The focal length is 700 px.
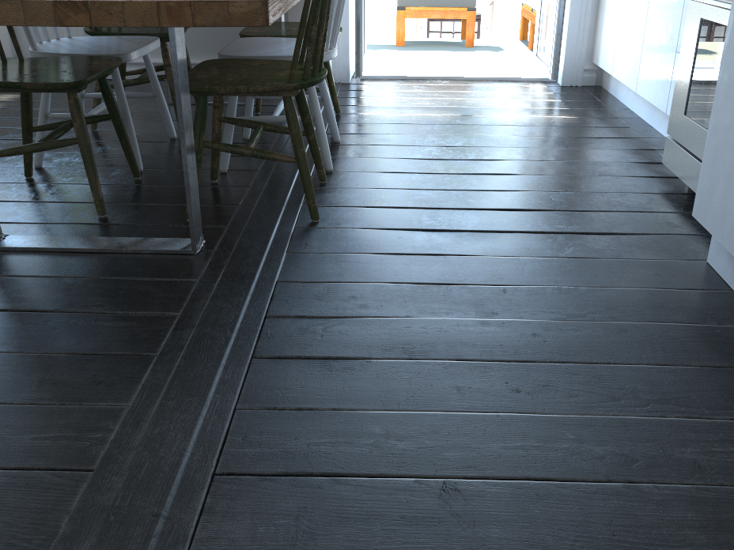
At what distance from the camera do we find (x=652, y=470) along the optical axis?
126 centimetres

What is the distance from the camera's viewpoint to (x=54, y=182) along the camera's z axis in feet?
8.29

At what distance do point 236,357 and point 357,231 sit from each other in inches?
28.1

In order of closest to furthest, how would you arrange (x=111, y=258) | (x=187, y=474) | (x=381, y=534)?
(x=381, y=534), (x=187, y=474), (x=111, y=258)

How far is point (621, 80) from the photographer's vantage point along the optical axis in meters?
3.43

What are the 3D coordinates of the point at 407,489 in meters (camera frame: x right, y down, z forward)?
(0.07, 0.36, 1.22)

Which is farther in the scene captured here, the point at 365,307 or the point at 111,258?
the point at 111,258

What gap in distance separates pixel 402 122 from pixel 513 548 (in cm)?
244

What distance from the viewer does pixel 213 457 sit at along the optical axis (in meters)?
1.28

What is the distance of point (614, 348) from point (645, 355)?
2.5 inches

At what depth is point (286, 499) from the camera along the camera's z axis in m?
1.20

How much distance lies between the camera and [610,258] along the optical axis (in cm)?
199

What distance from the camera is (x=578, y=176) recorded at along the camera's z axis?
2.59 metres

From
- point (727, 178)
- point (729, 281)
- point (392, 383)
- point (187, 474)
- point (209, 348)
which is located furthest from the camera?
point (729, 281)

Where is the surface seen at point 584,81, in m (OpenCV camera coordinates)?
(1.28, -1.13, 3.97)

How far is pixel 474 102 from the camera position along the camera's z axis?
3.62 meters

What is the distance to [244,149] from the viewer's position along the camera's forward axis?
213 cm

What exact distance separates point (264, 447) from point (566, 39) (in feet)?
10.9

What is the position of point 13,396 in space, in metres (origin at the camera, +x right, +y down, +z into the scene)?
(-0.71, 0.24, 1.44)

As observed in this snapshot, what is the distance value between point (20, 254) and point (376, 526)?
1385mm

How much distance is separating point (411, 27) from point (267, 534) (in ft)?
38.1

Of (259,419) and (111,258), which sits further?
(111,258)

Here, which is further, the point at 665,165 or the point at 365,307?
the point at 665,165
